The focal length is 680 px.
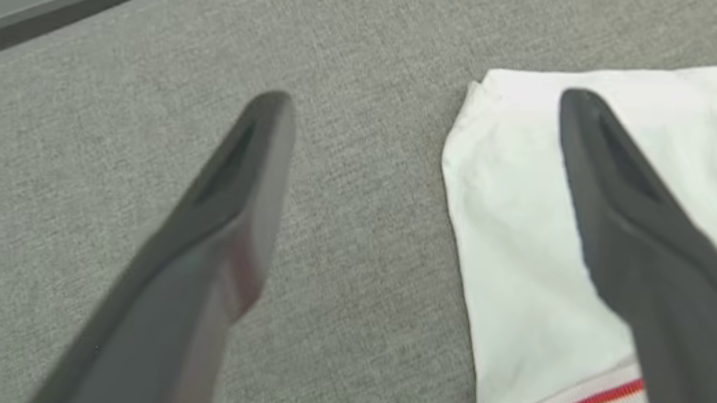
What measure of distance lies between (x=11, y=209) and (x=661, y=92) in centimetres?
24.6

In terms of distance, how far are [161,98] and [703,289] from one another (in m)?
0.233

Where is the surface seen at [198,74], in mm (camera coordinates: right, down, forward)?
(-63, -51, 268)

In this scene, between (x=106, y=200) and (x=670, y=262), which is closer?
(x=670, y=262)

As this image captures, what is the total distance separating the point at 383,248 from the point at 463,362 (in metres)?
0.046

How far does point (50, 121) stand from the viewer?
271 mm

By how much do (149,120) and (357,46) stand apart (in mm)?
86

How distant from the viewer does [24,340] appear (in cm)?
25.0

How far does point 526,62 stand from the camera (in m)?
0.251

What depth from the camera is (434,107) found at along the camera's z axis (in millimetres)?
251

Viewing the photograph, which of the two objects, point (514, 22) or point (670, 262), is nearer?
point (670, 262)

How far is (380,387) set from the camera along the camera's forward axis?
0.770ft

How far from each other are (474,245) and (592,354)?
0.168 ft

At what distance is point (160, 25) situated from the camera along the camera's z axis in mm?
279

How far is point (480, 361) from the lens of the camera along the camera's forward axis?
0.761ft

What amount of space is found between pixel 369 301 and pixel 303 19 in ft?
0.376

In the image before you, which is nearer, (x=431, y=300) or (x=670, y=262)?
(x=670, y=262)

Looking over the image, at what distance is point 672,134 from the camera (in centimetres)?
23.4

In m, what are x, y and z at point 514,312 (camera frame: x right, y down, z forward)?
(0.053, 0.036, 0.233)

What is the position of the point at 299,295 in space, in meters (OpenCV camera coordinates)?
(-0.020, 0.031, 0.242)

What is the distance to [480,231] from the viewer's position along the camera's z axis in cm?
23.8
